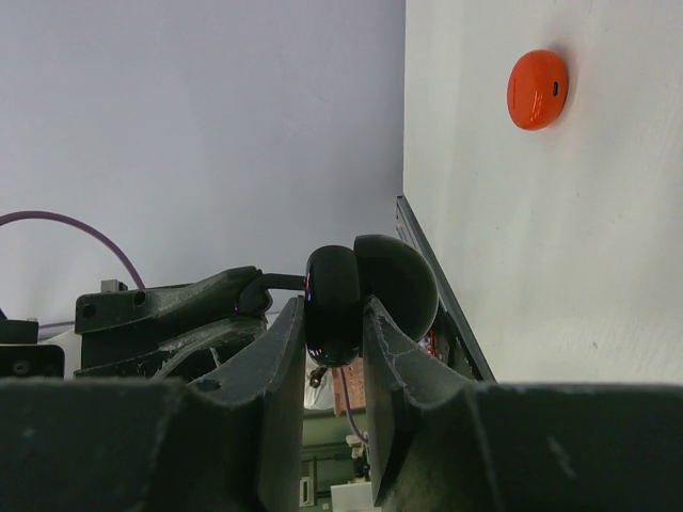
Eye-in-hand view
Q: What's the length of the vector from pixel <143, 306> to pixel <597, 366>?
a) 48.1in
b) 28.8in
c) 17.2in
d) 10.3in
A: d)
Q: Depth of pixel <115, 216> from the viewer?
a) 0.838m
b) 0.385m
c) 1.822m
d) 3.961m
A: a)
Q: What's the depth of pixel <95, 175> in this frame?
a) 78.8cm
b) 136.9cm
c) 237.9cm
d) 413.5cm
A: a)
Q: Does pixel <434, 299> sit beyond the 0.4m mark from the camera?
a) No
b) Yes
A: a)
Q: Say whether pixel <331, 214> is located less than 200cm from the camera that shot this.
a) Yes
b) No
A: a)
